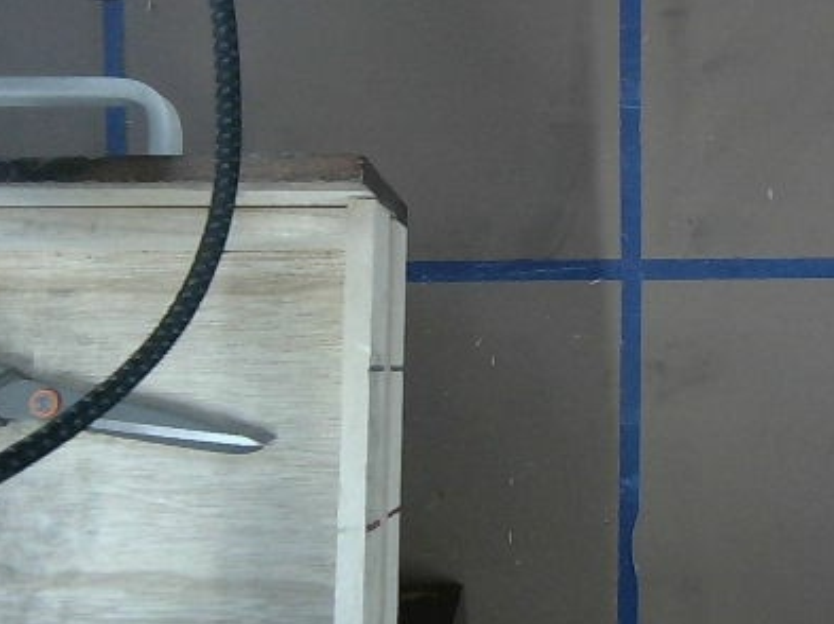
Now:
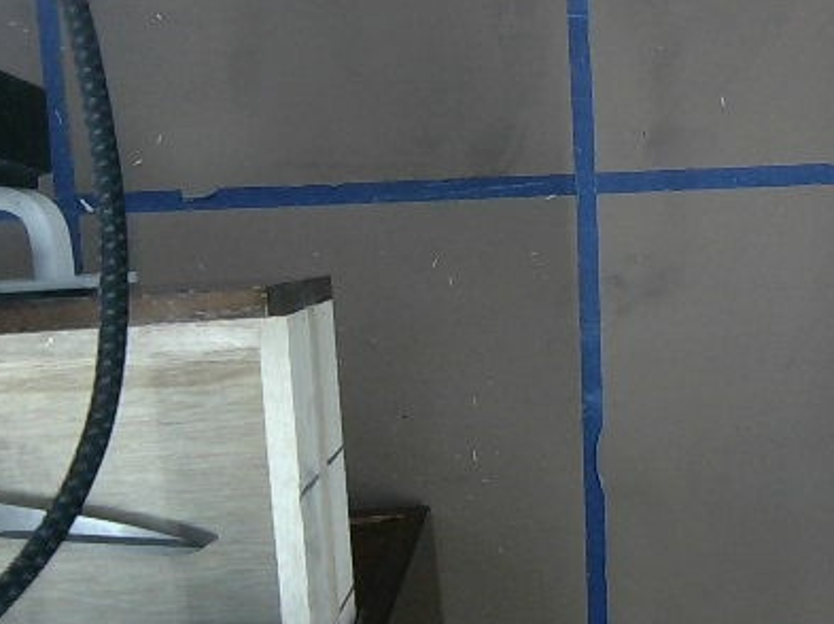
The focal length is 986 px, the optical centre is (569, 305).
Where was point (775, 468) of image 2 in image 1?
[812, 560]
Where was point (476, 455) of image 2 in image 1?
[511, 536]
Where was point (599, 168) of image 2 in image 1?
[646, 255]
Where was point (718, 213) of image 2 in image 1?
[762, 303]
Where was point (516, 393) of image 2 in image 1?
[554, 475]
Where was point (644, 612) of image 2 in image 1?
out of view
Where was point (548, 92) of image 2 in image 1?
[598, 178]
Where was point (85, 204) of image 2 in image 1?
hidden
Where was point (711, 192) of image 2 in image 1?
[756, 282]
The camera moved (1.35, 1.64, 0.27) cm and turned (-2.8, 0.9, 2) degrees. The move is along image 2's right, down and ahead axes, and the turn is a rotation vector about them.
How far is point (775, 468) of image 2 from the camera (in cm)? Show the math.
Match in image 1: (812, 560)
Lens distortion: small
With the camera's turn undone = (812, 560) rotated by (2.8, -0.9, -2) degrees = (801, 500)
Parallax in y = 500 − 468 = 32 px
Pixels from centre = 500 − 305 = 195 px
Depth = (focal length × move down − pixels from centre × move ahead) ÷ parallax = (986 × 1.64 − 195 × 0.27) ÷ 32 = (1617.04 − 52.65) ÷ 32 = 1564.39 ÷ 32 = 48.9 cm
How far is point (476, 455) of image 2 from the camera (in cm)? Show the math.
Match in image 1: (511, 536)
Lens distortion: small
With the camera's turn undone = (511, 536) rotated by (2.8, -0.9, -2) degrees = (503, 488)
Parallax in y = 488 − 455 = 33 px
Pixels from centre = 488 − 305 = 183 px
Depth = (focal length × move down − pixels from centre × move ahead) ÷ parallax = (986 × 1.64 − 183 × 0.27) ÷ 33 = (1617.04 − 49.41) ÷ 33 = 1567.63 ÷ 33 = 47.5 cm
